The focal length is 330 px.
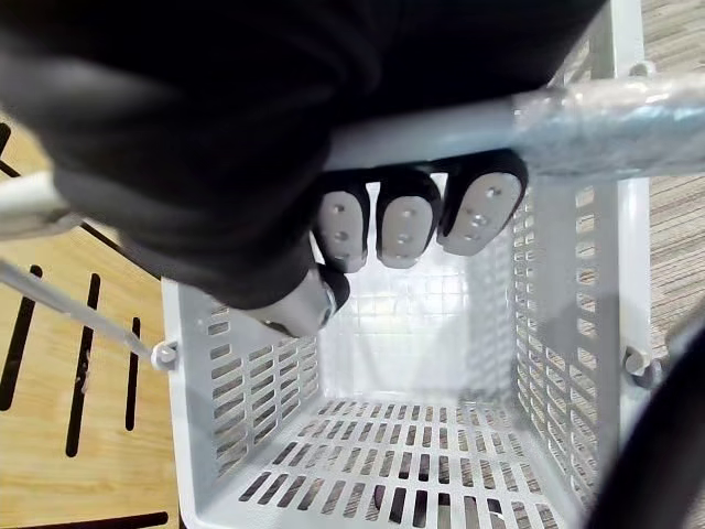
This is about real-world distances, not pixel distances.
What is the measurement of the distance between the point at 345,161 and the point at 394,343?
1.054 ft

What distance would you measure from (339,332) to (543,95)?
0.338 metres

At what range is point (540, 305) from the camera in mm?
247

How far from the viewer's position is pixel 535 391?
0.272 metres

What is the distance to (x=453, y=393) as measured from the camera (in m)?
0.357

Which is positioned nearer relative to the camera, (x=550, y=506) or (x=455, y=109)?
(x=455, y=109)

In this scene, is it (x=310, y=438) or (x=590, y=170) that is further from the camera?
(x=310, y=438)

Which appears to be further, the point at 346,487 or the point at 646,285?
the point at 346,487

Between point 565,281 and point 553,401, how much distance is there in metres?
0.093

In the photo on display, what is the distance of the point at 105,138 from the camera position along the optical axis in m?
0.044

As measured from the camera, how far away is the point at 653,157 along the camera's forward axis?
2.85 inches

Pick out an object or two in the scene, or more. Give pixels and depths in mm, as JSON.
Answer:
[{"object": "basket handle", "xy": [574, 116], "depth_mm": 67}]

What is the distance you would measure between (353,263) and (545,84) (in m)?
0.067

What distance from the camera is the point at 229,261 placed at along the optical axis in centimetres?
6.6

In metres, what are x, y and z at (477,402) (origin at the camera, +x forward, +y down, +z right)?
(0.344, 0.130, 0.138)

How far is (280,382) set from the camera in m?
0.309

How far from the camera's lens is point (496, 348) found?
0.346 metres

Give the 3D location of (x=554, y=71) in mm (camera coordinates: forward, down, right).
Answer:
(64, -40, 41)
